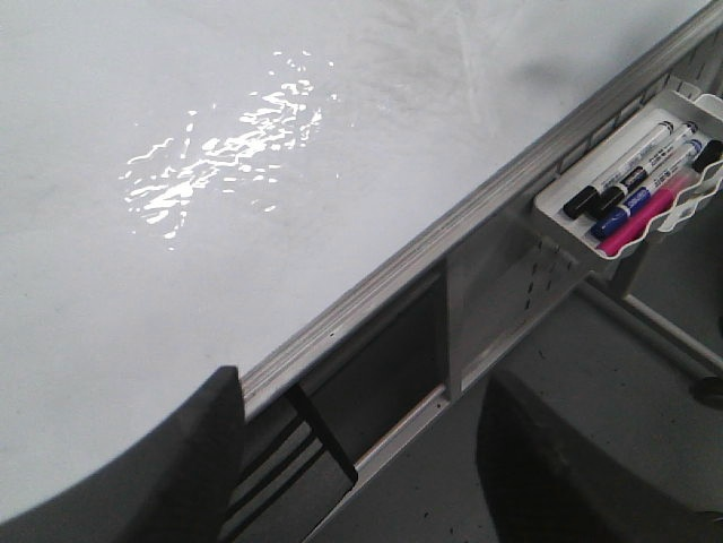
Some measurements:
(1) Which is closer to where the photo was taken from, pixel (310, 439) or pixel (389, 491)?
Solution: Pixel (310, 439).
(2) Estimate, in the real 3D scene, the distance from pixel (389, 491) to pixel (458, 335). Roughly is fine.
Solution: 590 mm.
(3) What depth would a depth sensor at the camera report for pixel (49, 87)? Roughly is fine.
Solution: 231 mm.
(4) How far apart are pixel (310, 439) and pixel (611, 46) in real space, point to point? Roughly is fine.
Solution: 352 mm.
